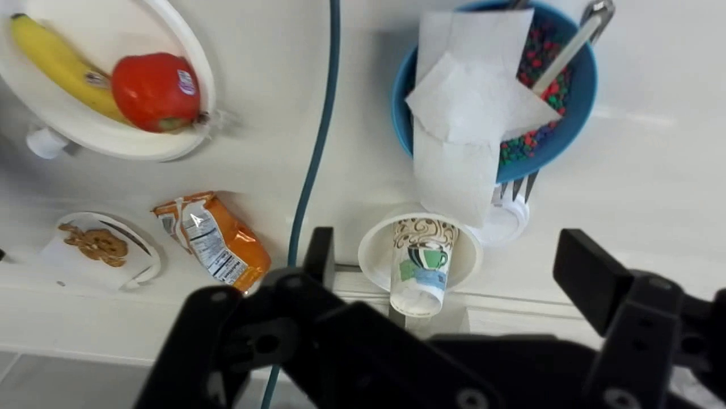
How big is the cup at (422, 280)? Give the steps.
Physical span ≈ 12.2 cm
Opposite edges: (421, 317), (426, 217)
Apparent span = √((426 − 421)² + (317 − 217)²) = 100 px
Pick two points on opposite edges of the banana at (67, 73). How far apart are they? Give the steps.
Physical span ≈ 3.6 cm
Opposite edges: (58, 85), (81, 57)
Apparent span = √((81 − 58)² + (85 − 57)²) = 36 px
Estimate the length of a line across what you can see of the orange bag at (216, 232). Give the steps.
Physical span ≈ 6.9 cm
Opposite edges: (195, 255), (233, 216)
Apparent span = √((233 − 195)² + (255 − 216)²) = 54 px
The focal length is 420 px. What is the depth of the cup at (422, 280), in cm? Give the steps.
Depth = focal length × physical span / apparent span = 420 × 12.2 / 100 = 51.2 cm
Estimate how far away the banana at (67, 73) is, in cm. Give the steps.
Depth = focal length × physical span / apparent span = 420 × 3.6 / 36 = 42.0 cm
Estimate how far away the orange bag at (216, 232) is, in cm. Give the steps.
Depth = focal length × physical span / apparent span = 420 × 6.9 / 54 = 53.7 cm
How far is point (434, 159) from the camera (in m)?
0.416
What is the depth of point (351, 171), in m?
0.522
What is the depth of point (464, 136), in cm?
39.5
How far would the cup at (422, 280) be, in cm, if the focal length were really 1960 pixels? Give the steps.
Depth = focal length × physical span / apparent span = 1960 × 12.2 / 100 = 239.1 cm
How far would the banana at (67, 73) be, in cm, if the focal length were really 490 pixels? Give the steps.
Depth = focal length × physical span / apparent span = 490 × 3.6 / 36 = 49.0 cm
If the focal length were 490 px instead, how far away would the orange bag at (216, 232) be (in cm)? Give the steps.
Depth = focal length × physical span / apparent span = 490 × 6.9 / 54 = 62.6 cm
